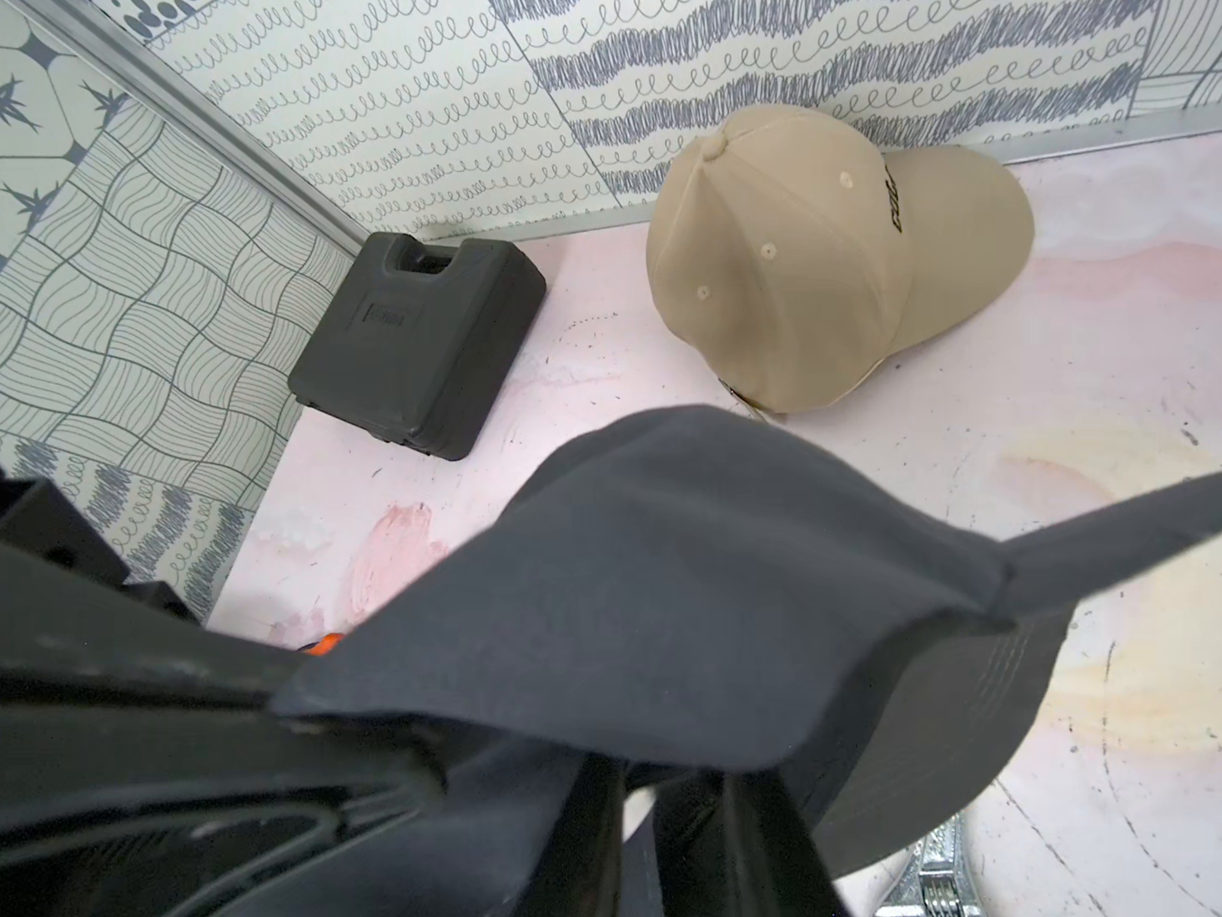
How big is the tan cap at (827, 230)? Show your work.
True span ≈ 24.8 cm
Edge pixels: (669, 328), (961, 147)
Apparent span = √((961 - 669)² + (328 - 147)²) = 344 px
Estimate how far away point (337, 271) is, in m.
0.733
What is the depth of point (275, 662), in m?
0.076
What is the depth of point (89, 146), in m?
0.524
